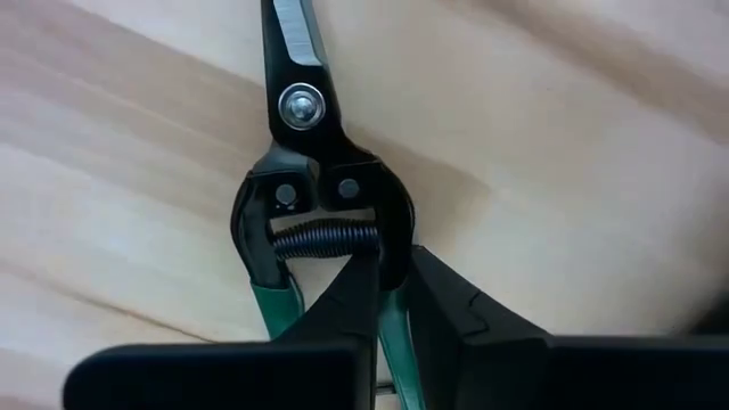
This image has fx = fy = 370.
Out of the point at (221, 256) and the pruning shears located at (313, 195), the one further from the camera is the point at (221, 256).
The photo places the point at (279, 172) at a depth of 9 cm.
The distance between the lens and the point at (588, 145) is 9 cm.
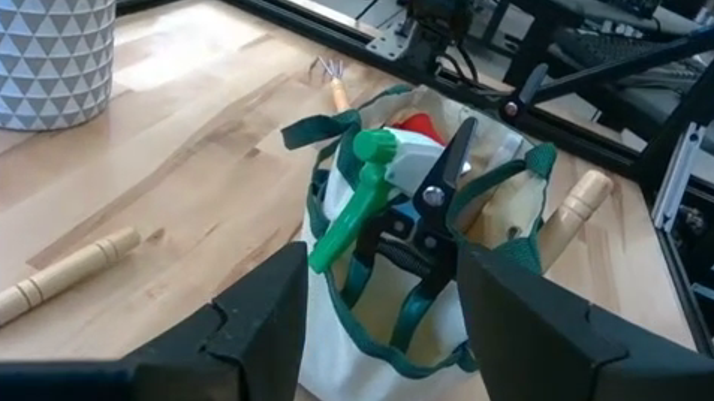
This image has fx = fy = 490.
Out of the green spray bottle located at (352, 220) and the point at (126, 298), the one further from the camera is the point at (126, 298).
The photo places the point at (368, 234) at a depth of 23 cm.
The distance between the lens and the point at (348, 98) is 63 cm.
